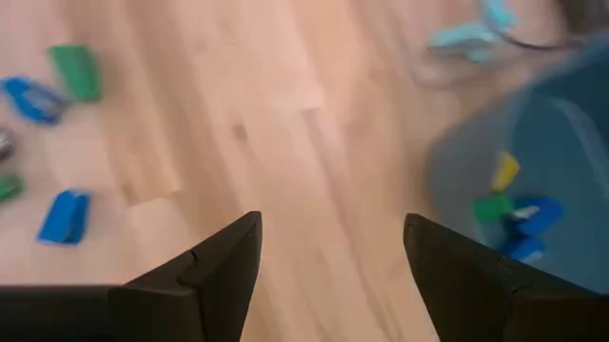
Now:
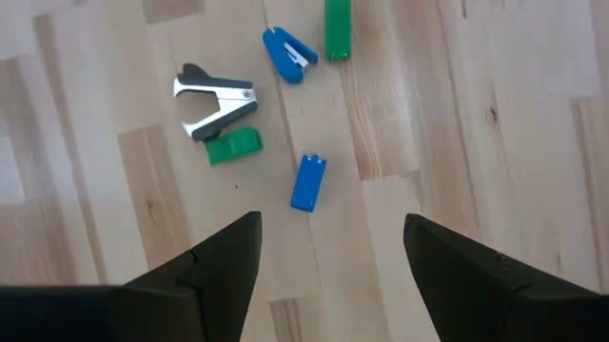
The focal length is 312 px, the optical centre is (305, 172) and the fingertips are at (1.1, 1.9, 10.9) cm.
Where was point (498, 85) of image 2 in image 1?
[240, 108]
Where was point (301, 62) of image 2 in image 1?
[42, 105]
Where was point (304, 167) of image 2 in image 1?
[56, 203]
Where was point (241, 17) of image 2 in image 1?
out of view
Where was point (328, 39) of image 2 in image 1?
[66, 81]
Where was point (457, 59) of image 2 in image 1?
[199, 88]
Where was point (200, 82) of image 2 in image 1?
out of view
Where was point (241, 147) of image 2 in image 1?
out of view
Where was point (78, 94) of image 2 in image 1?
out of view
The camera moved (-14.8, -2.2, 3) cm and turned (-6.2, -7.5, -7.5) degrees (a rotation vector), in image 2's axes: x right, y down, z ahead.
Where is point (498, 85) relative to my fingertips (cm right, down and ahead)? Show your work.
In image 1: (240, 108)
Lens distortion: small
With the camera's turn undone = (240, 108) rotated by (6.2, 7.5, 7.5) degrees = (292, 68)
Shift in x = 292 − 498 = -206 px
Pixels from centre = 292 − 305 = -13 px
Depth = (focal length × move right − pixels from centre × move ahead) ÷ shift = (312 × (-14.8) − (-13) × 3) ÷ (-206) = (-4617.6 − (-39)) ÷ (-206) = -4578.6 ÷ (-206) = 22.2 cm
Right of the camera ≈ 13.9 cm
Down from the camera ≈ -6.2 cm
Offset = (right, down, depth) − fingertips = (13.9, -6.2, 22.2) − (1.1, 1.9, 10.9) = (12.8, -8.1, 11.3) cm
Would the fingertips close on that exact spot? no
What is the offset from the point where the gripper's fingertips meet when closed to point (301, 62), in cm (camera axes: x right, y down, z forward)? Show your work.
In image 1: (42, 105)
Lens distortion: small
With the camera's turn undone = (42, 105) rotated by (6.2, 7.5, 7.5) degrees = (110, 47)
Shift in x = 110 − 301 = -191 px
Pixels from centre = 110 − 305 = -195 px
Depth = (focal length × move right − pixels from centre × move ahead) ÷ shift = (312 × (-14.8) − (-195) × 3) ÷ (-191) = (-4617.6 − (-585)) ÷ (-191) = -4032.6 ÷ (-191) = 21.1 cm
Right of the camera = (x − centre x) × depth ÷ focal length = (301 − 305) × 21.1 ÷ 312 = -0.3 cm
Down from the camera = (y − centre y) × depth ÷ focal length = (62 − 172) × 21.1 ÷ 312 = -7.4 cm
Offset = (right, down, depth) − fingertips = (-0.3, -7.4, 21.1) − (1.1, 1.9, 10.9) = (-1.4, -9.3, 10.2) cm
Would the fingertips close on that exact spot? no
